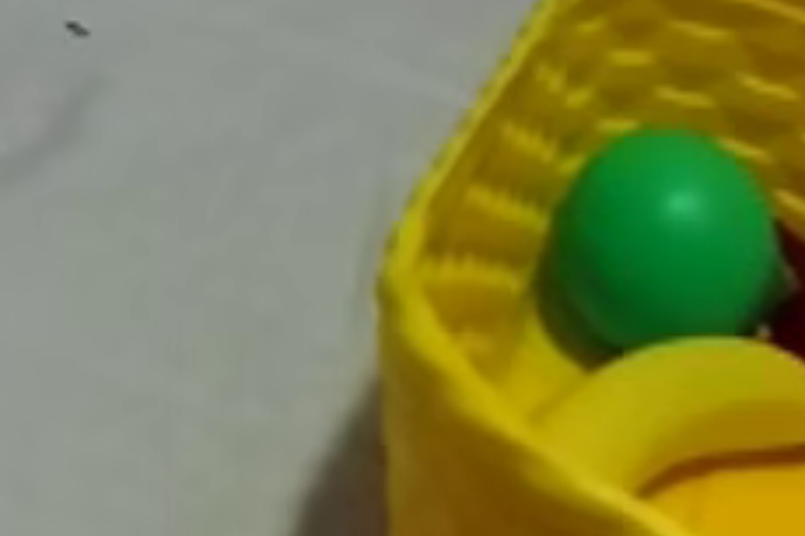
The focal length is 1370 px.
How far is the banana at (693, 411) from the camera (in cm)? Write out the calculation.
True size ≈ 3.3 cm
Edges: (676, 340), (705, 459)
Size in the image = √((705 - 676)² + (459 - 340)²) = 122 px
Depth = focal length × true size / size in the image = 1370 × 3.3 / 122 = 37.1 cm
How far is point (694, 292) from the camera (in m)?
0.353
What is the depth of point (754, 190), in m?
0.365
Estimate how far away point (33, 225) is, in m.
0.376
